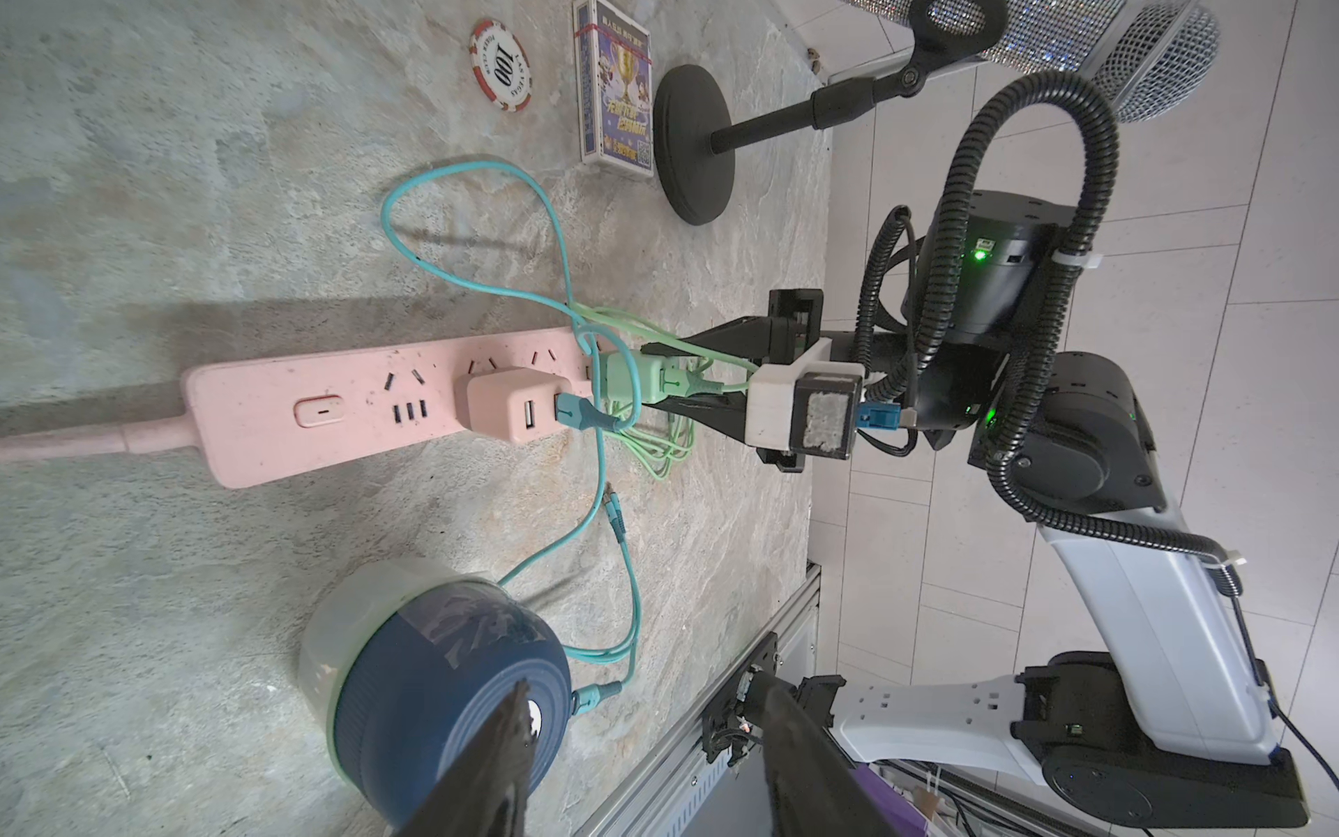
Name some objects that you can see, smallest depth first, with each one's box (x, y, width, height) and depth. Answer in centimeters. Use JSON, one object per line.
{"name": "dark blue round container", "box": [333, 580, 238, 249], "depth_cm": 16.5}
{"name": "pink power strip", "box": [0, 328, 591, 160], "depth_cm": 17.6}
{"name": "silver microphone", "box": [847, 0, 372, 122], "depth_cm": 23.8}
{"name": "white poker chip", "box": [469, 19, 62, 93], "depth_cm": 26.3}
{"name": "black microphone stand", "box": [653, 0, 354, 225], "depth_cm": 39.4}
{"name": "green cable", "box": [610, 403, 85, 78], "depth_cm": 42.6}

